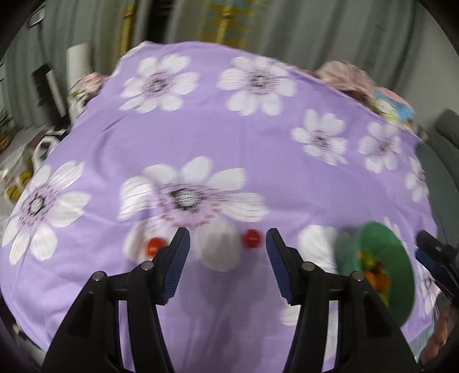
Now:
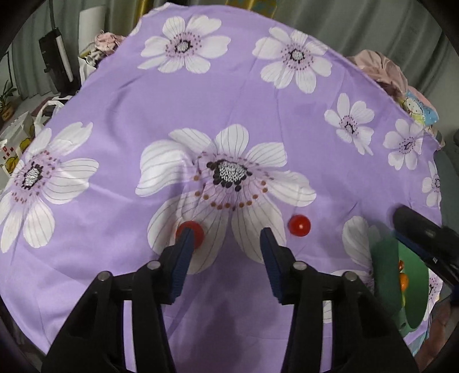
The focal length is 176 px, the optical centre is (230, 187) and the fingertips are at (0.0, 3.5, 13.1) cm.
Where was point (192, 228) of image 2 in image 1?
[158, 243]
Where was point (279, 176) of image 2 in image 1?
[233, 197]
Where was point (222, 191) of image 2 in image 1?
[181, 214]
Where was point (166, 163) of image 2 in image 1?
[139, 194]
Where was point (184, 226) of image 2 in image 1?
[149, 241]
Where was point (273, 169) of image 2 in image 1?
[229, 192]
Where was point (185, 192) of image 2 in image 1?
[152, 216]
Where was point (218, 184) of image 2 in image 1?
[178, 208]
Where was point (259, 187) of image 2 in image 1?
[213, 208]
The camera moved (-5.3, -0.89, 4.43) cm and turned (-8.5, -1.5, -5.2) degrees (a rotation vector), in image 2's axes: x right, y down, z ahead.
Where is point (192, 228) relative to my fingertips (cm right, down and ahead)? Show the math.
Match in image 1: (158, 243)
Lens distortion: too large to triangulate
Estimated depth ≈ 15.9 cm
Right of the camera = (x − centre x) × depth / focal length = (192 − 230) × 15.9 / 176 = -3.4 cm
Down from the camera = (y − centre y) × depth / focal length = (228 − 187) × 15.9 / 176 = 3.7 cm
From the fingertips = (right, down, depth) − fingertips = (-3.4, 3.7, 15.9) − (0.0, 3.5, 13.1) = (-3.4, 0.2, 2.8) cm
If I closed now, would that point be between the fingertips? no
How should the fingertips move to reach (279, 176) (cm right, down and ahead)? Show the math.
Match in image 1: (233, 197)
Lens distortion: small
With the camera's turn undone = (233, 197) rotated by (8.5, 1.5, 5.2) degrees = (238, 171)
Parallax in x = 238 − 279 = -41 px
Pixels from centre = 238 − 230 = 8 px
Depth = (focal length × move right − pixels from centre × move ahead) / parallax = (176 × (-5.3) − 8 × 4.43) / (-41) = (-932.8 − 35.44) / (-41) = -968.24 / (-41) = 23.6 cm
Right of the camera ≈ 6.8 cm
Down from the camera ≈ -1.6 cm
From the fingertips = (right, down, depth) − fingertips = (6.8, -1.6, 23.6) − (0.0, 3.5, 13.1) = (6.8, -5.1, 10.5) cm
If I closed now, would that point be between the fingertips? no
